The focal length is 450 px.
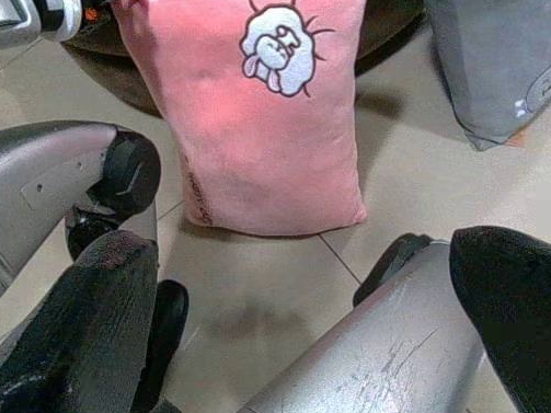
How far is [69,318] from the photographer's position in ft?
0.212

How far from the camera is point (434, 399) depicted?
6.28 inches

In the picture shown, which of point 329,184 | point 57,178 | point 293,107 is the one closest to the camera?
point 57,178

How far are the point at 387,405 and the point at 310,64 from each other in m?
0.344

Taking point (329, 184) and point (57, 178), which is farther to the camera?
point (329, 184)

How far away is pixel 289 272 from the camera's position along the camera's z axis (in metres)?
0.650

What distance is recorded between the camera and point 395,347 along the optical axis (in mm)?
173

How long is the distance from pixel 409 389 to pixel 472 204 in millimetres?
529

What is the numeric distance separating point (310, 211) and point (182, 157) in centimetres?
17.9

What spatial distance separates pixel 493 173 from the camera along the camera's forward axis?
0.639 metres

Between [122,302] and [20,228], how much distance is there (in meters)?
0.294

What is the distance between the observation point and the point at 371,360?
16.6 cm

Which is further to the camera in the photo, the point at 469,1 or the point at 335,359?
the point at 469,1

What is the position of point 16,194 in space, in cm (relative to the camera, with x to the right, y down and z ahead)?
(-18.9, -0.9, 32.2)

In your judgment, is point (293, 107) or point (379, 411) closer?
point (379, 411)

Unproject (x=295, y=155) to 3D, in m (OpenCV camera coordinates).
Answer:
(0.022, -0.058, 0.502)

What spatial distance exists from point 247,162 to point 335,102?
118mm

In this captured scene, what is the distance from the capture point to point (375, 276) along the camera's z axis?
320 millimetres

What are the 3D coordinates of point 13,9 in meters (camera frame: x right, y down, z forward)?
(-0.185, -0.139, 0.313)

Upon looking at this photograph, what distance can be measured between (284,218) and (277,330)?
6.32 inches

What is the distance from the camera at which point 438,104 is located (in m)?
0.695

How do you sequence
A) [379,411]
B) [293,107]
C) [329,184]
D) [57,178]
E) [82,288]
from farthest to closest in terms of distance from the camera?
[329,184]
[293,107]
[57,178]
[379,411]
[82,288]

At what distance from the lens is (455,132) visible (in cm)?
67.4
